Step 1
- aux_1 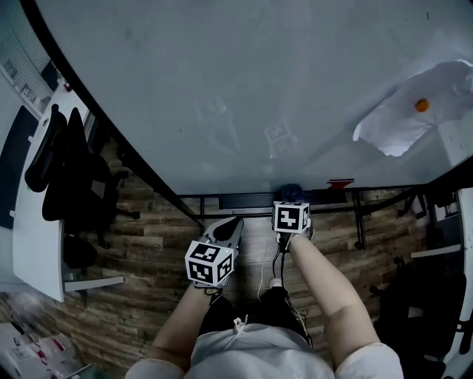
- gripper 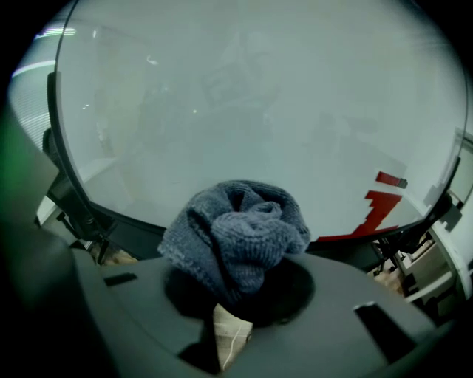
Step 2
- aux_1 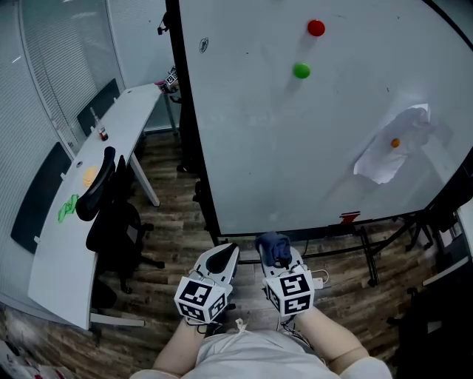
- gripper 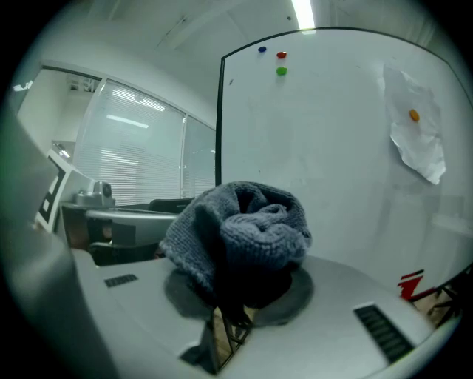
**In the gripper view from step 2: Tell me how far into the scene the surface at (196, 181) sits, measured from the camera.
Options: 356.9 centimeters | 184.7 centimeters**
184.7 centimeters

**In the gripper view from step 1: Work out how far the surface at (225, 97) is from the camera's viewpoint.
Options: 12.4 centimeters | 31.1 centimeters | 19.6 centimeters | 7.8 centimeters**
7.8 centimeters

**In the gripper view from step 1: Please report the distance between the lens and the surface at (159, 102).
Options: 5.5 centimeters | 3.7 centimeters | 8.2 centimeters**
8.2 centimeters

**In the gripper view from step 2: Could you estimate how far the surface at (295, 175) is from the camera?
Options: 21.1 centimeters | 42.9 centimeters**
21.1 centimeters

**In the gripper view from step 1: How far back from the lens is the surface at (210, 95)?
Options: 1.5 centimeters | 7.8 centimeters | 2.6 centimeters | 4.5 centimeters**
7.8 centimeters

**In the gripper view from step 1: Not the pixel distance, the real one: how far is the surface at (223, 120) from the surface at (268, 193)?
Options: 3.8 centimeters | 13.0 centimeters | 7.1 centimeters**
7.1 centimeters

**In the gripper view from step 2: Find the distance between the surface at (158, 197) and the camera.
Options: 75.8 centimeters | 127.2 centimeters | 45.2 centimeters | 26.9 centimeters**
127.2 centimeters

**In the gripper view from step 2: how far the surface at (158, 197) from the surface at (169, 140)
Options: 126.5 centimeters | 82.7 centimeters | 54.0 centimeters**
82.7 centimeters

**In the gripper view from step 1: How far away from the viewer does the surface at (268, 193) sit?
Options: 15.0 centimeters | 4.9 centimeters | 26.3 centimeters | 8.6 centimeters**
8.6 centimeters

